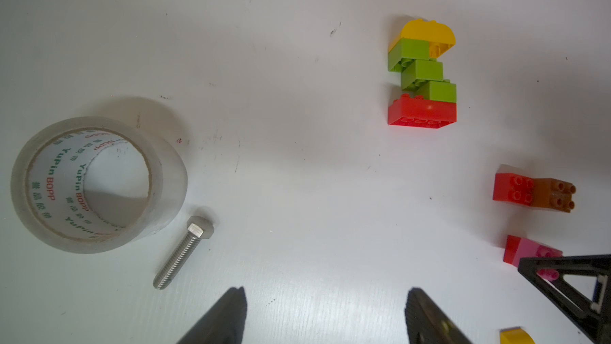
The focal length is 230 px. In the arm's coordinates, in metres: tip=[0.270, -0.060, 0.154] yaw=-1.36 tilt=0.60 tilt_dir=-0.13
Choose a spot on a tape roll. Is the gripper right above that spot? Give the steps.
Tape roll: at (55, 212)
Where the gripper would land: (295, 237)
Error right in the picture ≈ -0.185 m
Error up in the picture ≈ 0.029 m
Picture right, in the arm's axes = (cos(yaw), sin(yaw)) = (cos(-1.36), sin(-1.36)) = (0.209, -0.978)
Picture up, in the arm's axes = (-sin(yaw), cos(yaw)) = (0.978, 0.209)
Move = error right * picture right + error up * picture up = -0.185 * (0.209, -0.978) + 0.029 * (0.978, 0.209) = (-0.010, 0.187) m
Target = tip + move = (0.270, -0.060) + (-0.010, 0.187) = (0.260, 0.127) m
Distance to move = sqrt((-0.010)^2 + 0.187^2) = 0.187 m
Lined up (within 0.02 m)? 0.187 >= 0.02, so no
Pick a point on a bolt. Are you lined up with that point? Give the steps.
Bolt: at (198, 227)
Where the gripper would land: (295, 237)
Error right in the picture ≈ -0.087 m
Error up in the picture ≈ 0.015 m
Picture right, in the arm's axes = (cos(yaw), sin(yaw)) = (cos(-1.36), sin(-1.36)) = (0.209, -0.978)
Picture up, in the arm's axes = (-sin(yaw), cos(yaw)) = (0.978, 0.209)
Move = error right * picture right + error up * picture up = -0.087 * (0.209, -0.978) + 0.015 * (0.978, 0.209) = (-0.004, 0.088) m
Target = tip + move = (0.270, -0.060) + (-0.004, 0.088) = (0.266, 0.028) m
Distance to move = sqrt((-0.004)^2 + 0.088^2) = 0.088 m
Lined up (within 0.02 m)? 0.088 >= 0.02, so no
